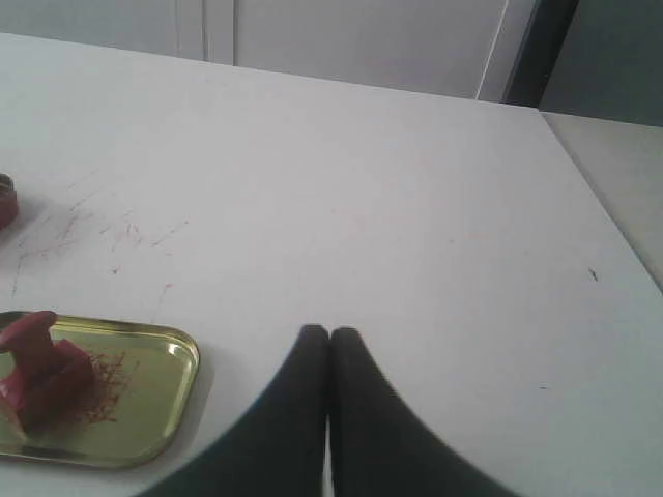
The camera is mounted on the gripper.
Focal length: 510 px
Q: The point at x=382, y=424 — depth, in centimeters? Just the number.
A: 7.3
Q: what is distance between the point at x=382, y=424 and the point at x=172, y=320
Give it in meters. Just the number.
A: 0.282
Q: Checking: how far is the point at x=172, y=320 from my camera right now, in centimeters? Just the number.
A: 33.1
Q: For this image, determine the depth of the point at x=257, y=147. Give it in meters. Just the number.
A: 0.536
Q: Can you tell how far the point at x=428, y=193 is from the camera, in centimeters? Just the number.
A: 50.1
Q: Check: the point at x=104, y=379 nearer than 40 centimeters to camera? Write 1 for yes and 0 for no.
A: 1
